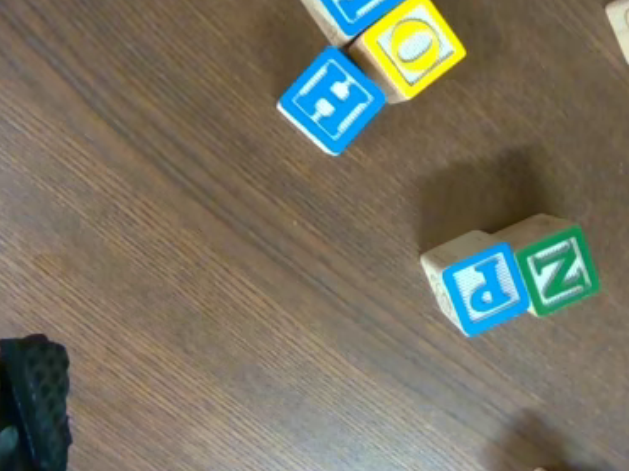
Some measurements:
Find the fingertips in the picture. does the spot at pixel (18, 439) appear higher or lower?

The spot at pixel (18, 439) is lower in the picture.

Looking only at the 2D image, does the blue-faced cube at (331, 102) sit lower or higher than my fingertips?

The blue-faced cube at (331, 102) is higher in the 2D image.

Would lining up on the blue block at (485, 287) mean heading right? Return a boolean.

True

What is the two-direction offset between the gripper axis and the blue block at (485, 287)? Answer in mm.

You'd move 59 millimeters to the right and 65 millimeters down.

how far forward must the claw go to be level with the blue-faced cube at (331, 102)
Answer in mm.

Approx. 124 millimeters.

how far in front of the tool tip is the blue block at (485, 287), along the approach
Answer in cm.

It's 10 centimeters.

